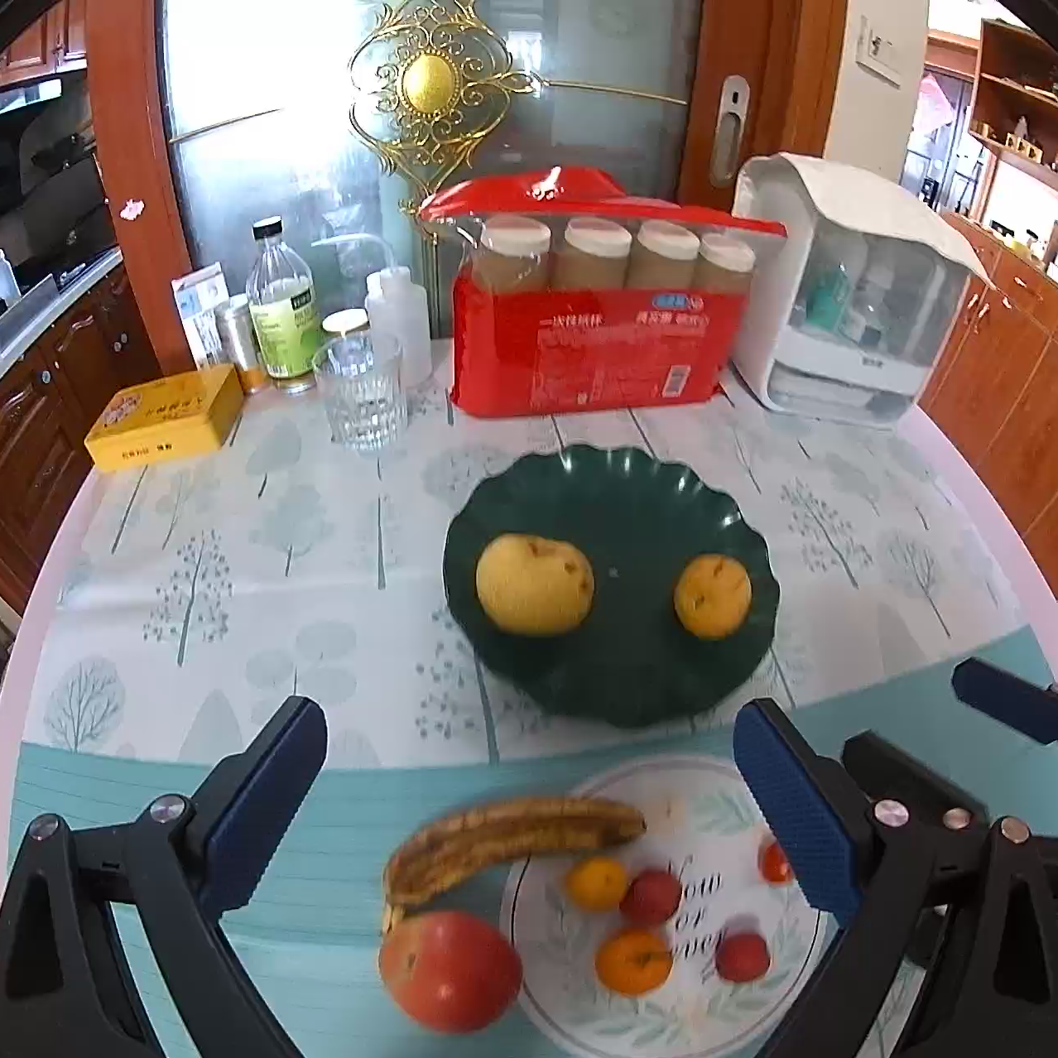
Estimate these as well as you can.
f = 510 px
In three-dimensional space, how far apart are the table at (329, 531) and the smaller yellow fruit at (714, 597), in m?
0.29 m
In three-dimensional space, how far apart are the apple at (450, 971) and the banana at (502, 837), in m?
0.08 m
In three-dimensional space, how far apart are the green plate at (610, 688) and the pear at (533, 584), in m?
0.08 m
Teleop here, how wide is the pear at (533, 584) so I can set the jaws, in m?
0.07 m
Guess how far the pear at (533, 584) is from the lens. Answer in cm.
29 cm
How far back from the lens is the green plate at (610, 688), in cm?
31 cm
